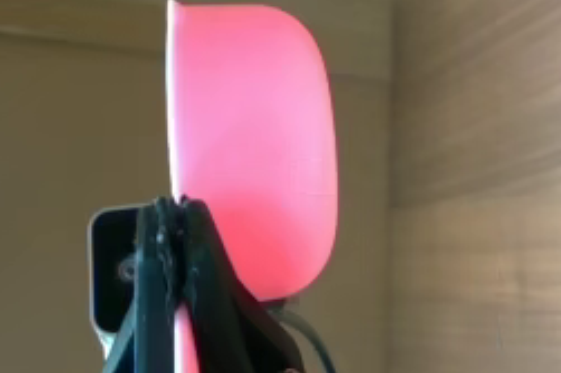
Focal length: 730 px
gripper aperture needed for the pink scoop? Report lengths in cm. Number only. 3.3
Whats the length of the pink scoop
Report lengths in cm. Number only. 6.1
